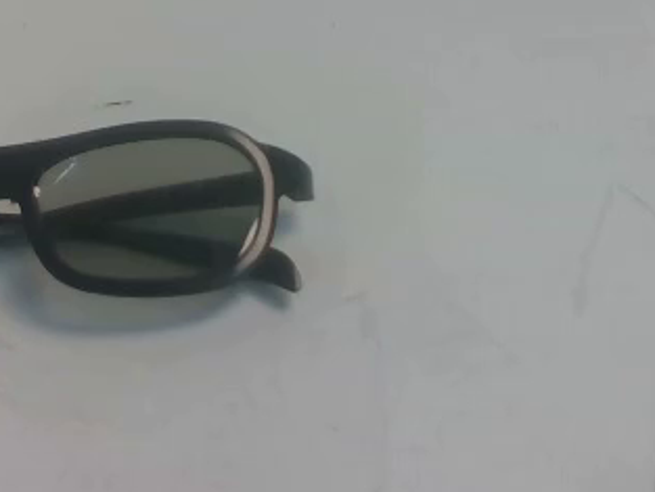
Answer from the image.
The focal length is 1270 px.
[request] Relative to pixel (32, 179), how far back does pixel (607, 84) sit, in centimeters?
[reply] approximately 5.5 cm
[request] Which would the camera see as farther away: pixel (333, 467) or pixel (582, 241)?
[reply] pixel (582, 241)
[request] Tell me if pixel (555, 93) is beyond 80 cm from the camera. Yes or no?
[reply] no
[request] From this vantage point, how far off is pixel (392, 467), in centimeters?
[reply] approximately 28.1 cm
